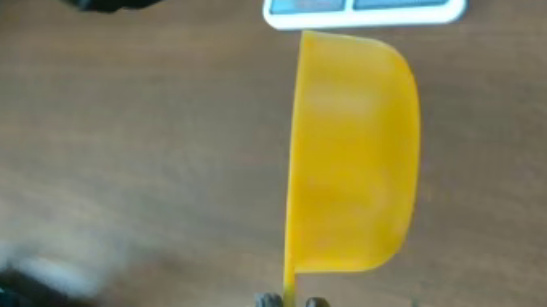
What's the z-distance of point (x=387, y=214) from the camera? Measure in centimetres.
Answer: Estimated at 11.2 centimetres.
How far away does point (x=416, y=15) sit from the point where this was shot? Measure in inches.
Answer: That's 12.7 inches.
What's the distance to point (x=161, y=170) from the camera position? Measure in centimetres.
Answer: Point (x=161, y=170) sits about 43.6 centimetres away.
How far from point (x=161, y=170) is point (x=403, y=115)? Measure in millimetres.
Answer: Around 345 millimetres, point to point.
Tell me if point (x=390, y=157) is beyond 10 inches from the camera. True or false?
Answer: false
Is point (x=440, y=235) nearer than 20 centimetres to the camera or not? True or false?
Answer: false
